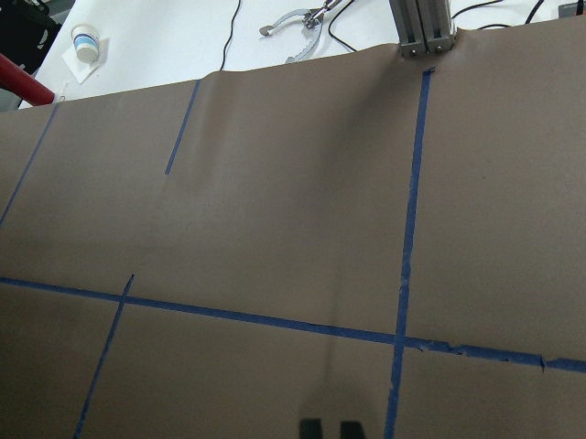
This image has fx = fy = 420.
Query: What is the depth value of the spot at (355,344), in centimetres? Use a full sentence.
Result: The estimated depth of the spot at (355,344) from the camera is 44.8 cm.
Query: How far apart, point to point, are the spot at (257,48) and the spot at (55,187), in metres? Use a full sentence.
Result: The distance of the spot at (257,48) from the spot at (55,187) is about 0.488 m.
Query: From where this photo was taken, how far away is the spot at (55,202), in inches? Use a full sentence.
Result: The spot at (55,202) has a depth from the camera of 31.1 in.
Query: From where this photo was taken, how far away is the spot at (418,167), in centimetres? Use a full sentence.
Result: Relative to the camera, the spot at (418,167) sits at a depth of 49.9 cm.
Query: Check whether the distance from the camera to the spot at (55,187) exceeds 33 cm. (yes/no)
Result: yes
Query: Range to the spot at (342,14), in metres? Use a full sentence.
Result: The spot at (342,14) appears at a camera distance of 0.802 m.
